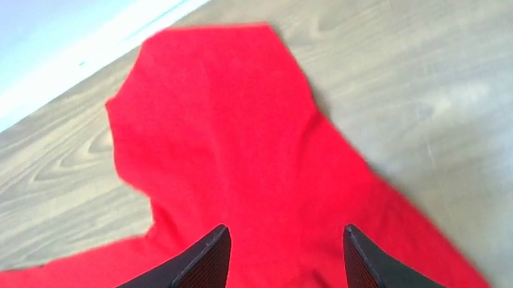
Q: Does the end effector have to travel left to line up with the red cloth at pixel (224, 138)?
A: Yes
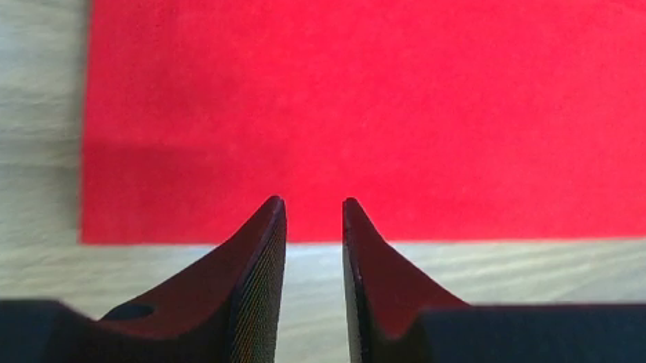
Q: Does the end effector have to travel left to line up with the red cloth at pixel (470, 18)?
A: No
